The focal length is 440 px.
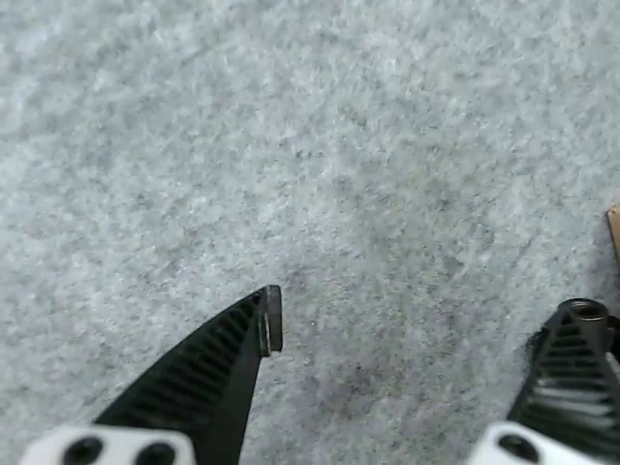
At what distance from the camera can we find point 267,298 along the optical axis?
0.397 feet

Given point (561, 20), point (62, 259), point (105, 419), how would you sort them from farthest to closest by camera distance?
point (561, 20)
point (62, 259)
point (105, 419)

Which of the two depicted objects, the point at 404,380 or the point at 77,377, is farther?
the point at 404,380

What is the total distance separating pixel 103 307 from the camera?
0.141 m

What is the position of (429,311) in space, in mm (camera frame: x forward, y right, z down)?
(174, 52, 34)

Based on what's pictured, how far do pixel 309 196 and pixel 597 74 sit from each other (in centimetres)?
12.5

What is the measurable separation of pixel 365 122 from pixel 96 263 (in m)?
0.098

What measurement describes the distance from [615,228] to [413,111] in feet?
0.354

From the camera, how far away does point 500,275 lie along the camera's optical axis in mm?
180

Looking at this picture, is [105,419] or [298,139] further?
[298,139]

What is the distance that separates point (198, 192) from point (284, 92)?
4.2 centimetres

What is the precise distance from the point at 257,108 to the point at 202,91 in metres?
0.017

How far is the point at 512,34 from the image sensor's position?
0.519 feet

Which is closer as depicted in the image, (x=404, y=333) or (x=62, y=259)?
(x=62, y=259)

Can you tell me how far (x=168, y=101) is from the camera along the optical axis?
5.18 inches

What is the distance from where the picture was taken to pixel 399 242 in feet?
0.536

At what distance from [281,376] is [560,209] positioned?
0.131 meters

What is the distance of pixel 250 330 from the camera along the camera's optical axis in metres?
0.113

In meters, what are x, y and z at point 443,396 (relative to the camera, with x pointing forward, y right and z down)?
(0.185, 0.061, 0.071)

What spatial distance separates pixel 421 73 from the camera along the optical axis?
15.1 cm

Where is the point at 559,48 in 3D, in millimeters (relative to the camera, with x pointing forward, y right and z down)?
(165, 98, -66)

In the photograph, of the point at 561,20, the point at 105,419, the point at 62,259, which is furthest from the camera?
the point at 561,20

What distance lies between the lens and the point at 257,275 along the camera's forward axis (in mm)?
152
